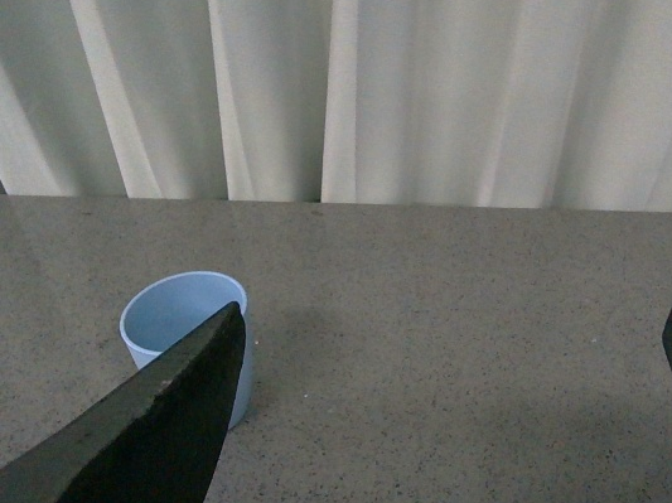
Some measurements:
Input: How far forward must the end effector still travel before its fingertips draw even with the light-blue cup at [165, 314]?
Output: 20.1 cm
Input: Checking alignment with the light-blue cup at [165, 314]: does the arm go left or right?
Output: Left
